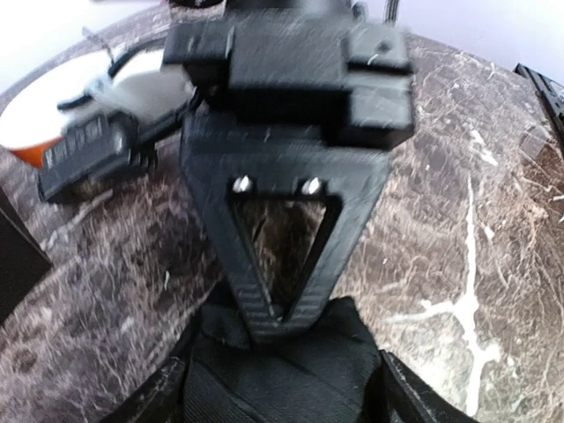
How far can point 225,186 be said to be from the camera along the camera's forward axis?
0.294 feet

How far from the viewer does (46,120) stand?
173 millimetres

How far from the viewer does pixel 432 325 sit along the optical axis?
0.121 metres

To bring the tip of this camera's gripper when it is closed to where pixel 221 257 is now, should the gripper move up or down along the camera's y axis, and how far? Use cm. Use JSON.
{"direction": "up", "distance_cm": 4.0}

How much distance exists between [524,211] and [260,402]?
0.677 feet

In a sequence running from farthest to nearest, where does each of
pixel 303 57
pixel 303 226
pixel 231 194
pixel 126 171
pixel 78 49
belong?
1. pixel 78 49
2. pixel 303 226
3. pixel 126 171
4. pixel 231 194
5. pixel 303 57

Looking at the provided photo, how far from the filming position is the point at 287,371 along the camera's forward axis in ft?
0.266

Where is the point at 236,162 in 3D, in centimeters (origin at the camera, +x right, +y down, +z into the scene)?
(-1.1, -1.5, 8.8)

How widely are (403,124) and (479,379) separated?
0.399ft

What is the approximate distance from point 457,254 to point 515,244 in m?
0.050

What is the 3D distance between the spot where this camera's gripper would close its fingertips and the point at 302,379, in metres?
0.016

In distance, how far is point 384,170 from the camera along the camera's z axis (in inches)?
3.37

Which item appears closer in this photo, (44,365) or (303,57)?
(303,57)

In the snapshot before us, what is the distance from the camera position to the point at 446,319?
0.122 meters

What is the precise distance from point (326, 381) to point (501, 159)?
0.223 m

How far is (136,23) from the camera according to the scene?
1.369ft

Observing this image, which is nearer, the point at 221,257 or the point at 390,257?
the point at 221,257

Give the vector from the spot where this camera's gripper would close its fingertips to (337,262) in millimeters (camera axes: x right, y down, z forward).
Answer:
(18, -38, 2)

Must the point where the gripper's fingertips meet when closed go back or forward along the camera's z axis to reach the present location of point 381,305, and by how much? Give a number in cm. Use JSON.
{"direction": "forward", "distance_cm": 3.7}

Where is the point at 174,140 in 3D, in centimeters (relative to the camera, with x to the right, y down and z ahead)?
(-7.0, -5.1, 20.2)

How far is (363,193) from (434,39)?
507mm

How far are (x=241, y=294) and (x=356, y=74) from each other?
0.246 feet

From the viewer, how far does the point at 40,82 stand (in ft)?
0.565

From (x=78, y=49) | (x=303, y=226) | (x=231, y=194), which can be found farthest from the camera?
(x=78, y=49)

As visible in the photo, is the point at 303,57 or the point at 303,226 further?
the point at 303,226

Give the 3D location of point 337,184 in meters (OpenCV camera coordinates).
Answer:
(0.019, -0.008, 0.089)

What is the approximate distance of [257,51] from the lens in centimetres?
6.4
